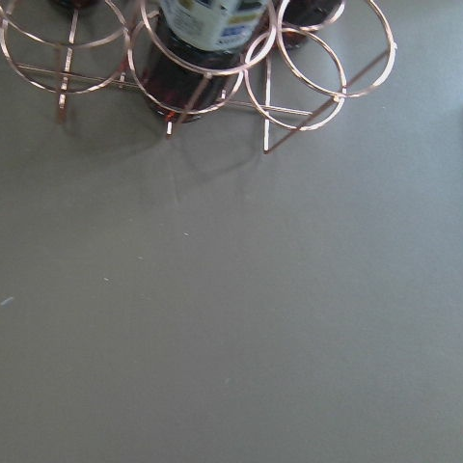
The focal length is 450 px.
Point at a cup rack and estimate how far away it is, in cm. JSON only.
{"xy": [65, 77], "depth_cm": 36.7}
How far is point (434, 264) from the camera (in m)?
0.428
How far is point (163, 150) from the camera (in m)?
0.380
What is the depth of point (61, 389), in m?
0.332
